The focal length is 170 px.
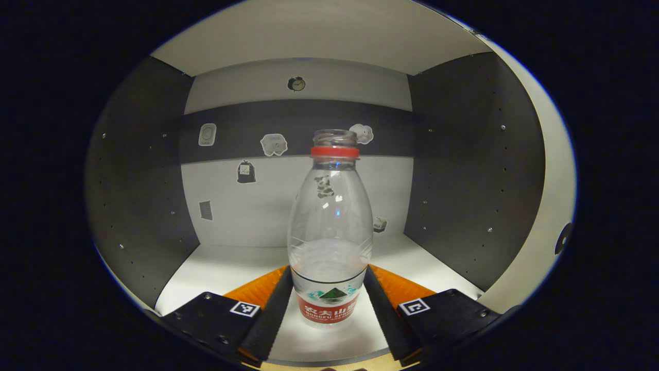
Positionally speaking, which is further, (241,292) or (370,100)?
(370,100)

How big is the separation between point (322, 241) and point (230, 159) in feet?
0.826

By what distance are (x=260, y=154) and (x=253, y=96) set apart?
4.76 inches

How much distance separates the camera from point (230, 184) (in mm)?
263

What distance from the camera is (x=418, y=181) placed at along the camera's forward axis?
0.308 meters

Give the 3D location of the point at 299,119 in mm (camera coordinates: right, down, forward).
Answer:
(-49, -132, 255)

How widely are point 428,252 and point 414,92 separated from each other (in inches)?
15.17

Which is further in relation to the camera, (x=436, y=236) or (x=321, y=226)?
(x=436, y=236)

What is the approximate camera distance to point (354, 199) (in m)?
0.092

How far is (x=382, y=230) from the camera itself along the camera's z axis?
0.354 meters

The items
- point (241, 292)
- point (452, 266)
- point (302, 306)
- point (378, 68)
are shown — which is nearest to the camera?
point (241, 292)

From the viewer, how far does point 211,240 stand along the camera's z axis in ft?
0.922

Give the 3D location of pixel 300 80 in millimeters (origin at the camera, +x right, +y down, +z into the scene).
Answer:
(-49, -215, 229)

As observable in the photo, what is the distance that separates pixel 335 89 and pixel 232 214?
1.078 ft

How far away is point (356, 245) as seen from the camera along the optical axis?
90 mm

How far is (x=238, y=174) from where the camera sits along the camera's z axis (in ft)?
0.859

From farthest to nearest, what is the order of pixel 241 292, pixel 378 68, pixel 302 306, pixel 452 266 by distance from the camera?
pixel 378 68
pixel 452 266
pixel 302 306
pixel 241 292

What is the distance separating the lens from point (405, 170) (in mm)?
322

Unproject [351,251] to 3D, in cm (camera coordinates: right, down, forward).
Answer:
(1.4, 4.2, 8.9)

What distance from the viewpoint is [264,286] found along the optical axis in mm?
91

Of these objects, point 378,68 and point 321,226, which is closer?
point 321,226

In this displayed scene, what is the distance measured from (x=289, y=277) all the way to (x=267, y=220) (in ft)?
0.681

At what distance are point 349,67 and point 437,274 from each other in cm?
45.8
